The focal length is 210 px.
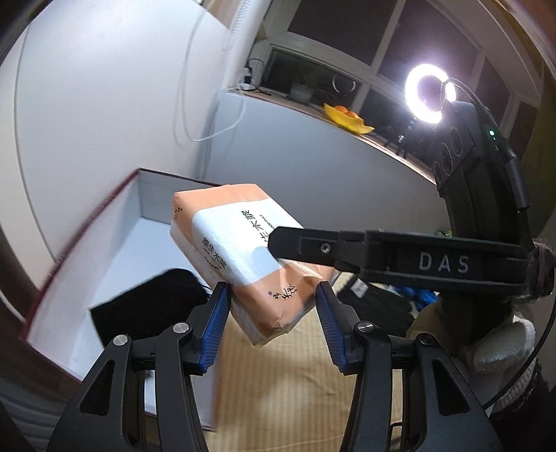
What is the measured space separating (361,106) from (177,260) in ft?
4.782

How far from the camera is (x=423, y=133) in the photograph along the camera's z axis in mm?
1253

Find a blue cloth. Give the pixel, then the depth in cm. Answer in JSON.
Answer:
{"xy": [422, 297], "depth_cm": 37.3}

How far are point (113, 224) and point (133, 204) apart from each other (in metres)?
0.063

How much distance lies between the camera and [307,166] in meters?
0.716

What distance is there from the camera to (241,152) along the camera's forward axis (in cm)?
69.2

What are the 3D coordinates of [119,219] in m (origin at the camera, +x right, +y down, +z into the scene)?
(-0.234, -0.017, 0.262)

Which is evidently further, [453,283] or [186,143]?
[186,143]

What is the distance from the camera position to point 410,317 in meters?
0.308

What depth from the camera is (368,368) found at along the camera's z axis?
0.052m

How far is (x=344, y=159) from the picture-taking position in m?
0.694

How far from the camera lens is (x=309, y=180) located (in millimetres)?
751

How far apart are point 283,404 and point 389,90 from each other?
5.447 ft

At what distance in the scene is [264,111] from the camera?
60.2 centimetres

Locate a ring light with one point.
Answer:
[425,94]

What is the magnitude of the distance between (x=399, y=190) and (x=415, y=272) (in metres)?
0.850

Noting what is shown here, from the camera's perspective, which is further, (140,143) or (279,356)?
(140,143)

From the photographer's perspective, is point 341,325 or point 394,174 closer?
point 341,325

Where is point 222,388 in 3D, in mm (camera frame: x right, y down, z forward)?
(-60, 179, 191)
